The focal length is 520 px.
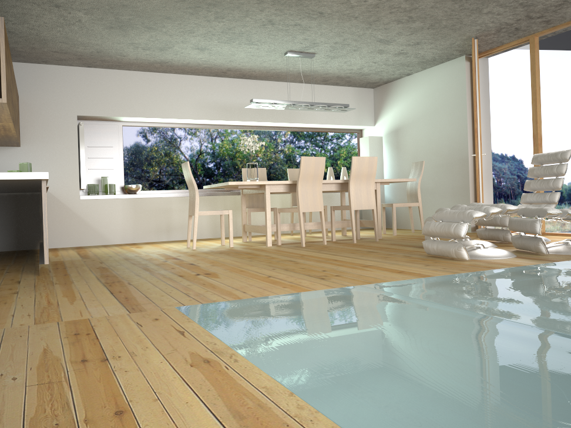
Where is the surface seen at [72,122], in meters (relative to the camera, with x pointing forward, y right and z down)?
(7.03, -2.89, -1.24)

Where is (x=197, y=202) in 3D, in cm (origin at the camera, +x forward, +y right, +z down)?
(600, -101, -14)

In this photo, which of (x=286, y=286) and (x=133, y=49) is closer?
(x=286, y=286)

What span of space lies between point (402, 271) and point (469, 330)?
1.66 m

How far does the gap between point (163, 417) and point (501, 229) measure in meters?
4.94

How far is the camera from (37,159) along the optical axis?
22.5 feet

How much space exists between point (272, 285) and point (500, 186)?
1998 cm

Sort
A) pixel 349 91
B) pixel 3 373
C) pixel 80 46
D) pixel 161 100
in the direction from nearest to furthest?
pixel 3 373 → pixel 80 46 → pixel 161 100 → pixel 349 91

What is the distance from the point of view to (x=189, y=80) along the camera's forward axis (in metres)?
7.70

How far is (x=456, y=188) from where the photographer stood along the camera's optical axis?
741 centimetres

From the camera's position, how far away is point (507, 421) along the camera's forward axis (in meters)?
1.19

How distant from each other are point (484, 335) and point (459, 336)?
96 millimetres

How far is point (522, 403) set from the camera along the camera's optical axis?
1.29 metres

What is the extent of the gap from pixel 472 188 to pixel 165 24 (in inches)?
179

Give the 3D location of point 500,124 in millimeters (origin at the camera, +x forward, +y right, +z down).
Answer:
(21061, 8743, -3651)

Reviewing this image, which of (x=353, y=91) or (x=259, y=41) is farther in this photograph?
(x=353, y=91)

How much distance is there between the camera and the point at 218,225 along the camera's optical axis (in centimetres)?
792

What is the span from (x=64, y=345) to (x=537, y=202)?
5.25 metres

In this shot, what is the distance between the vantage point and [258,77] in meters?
8.02

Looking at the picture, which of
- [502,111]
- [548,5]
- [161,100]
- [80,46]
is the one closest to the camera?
[548,5]

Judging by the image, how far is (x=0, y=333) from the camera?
7.24 feet

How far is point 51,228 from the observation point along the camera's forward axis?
6.94 m

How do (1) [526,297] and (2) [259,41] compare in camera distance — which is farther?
(2) [259,41]
